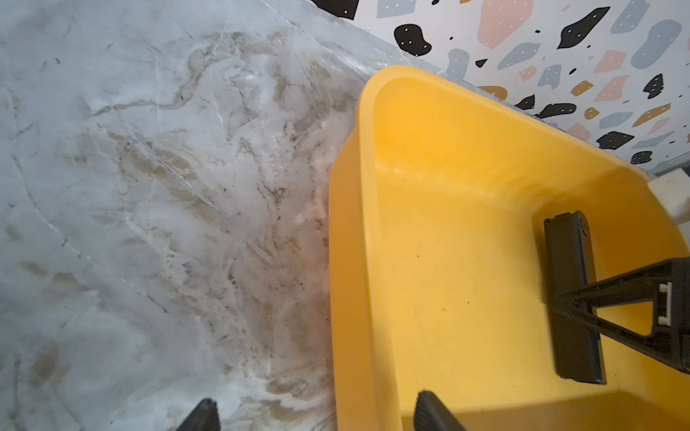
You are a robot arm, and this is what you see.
1. For this image, determine the depth of the black pruning pliers at pixel (566, 251). Give it in cm. Just the number.
27.7
2. Which would the camera see as farther away: the spot at (155, 86) or the table at pixel (75, 196)?
spot at (155, 86)
3. Estimate depth: the spot at (241, 268). Give it in cm. Just the number.
16.4
4. Quick one: depth of the spot at (60, 321) in cm? Just the number.
11.5
5. Of the spot at (498, 27) and the spot at (58, 427), which has the smaller depth?
spot at (58, 427)
6. Camera distance of the spot at (544, 173) in cm? Just the number.
28.0
7. Estimate depth: the spot at (606, 70). Give it in cm. Just the number.
41.8
8. How far from the spot at (498, 27) is the spot at (606, 70) in cm? Just the number.
17.3
